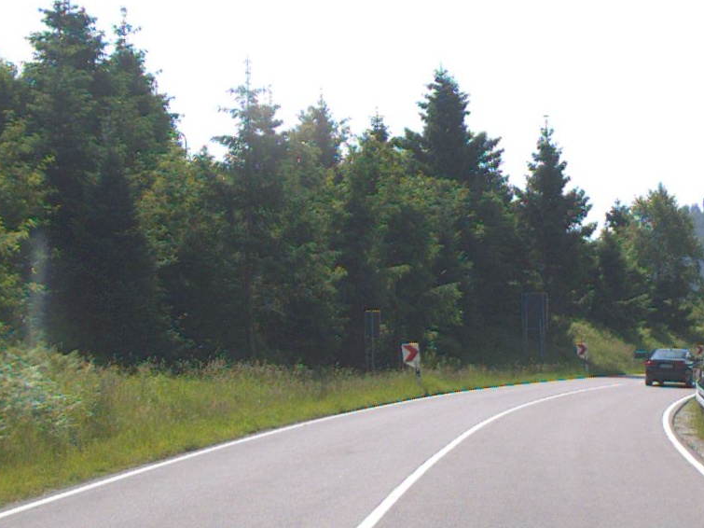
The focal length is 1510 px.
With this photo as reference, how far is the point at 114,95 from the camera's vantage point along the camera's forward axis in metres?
49.4

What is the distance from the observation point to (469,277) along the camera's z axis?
68.9 meters

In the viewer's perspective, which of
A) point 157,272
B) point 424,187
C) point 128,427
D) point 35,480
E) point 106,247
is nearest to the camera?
point 35,480

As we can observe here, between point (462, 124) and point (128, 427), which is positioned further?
point (462, 124)

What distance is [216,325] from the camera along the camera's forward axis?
150ft

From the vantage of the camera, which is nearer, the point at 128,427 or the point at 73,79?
the point at 128,427

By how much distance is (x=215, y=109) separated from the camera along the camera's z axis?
156ft

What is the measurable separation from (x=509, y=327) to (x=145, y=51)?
2853 cm

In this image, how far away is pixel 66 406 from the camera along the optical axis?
81.4ft

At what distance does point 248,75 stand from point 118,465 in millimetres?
29148

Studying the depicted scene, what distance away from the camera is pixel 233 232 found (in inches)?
1790

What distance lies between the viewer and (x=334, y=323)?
5454 centimetres

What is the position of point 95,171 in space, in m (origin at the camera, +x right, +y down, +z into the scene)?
(-6.89, -2.38, 42.30)

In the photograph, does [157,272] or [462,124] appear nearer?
[157,272]

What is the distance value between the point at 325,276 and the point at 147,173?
1138cm

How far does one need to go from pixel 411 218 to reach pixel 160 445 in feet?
136

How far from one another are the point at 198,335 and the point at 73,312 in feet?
19.8

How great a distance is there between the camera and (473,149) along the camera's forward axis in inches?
3099

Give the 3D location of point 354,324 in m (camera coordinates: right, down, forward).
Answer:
(0.12, 2.23, 58.88)

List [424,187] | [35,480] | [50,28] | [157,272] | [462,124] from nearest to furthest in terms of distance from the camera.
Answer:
[35,480]
[157,272]
[50,28]
[424,187]
[462,124]

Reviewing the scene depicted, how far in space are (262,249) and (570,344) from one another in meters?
35.2

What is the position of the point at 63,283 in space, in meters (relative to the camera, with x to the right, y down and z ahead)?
(-7.23, 0.50, 39.48)

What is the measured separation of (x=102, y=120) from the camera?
1905 inches
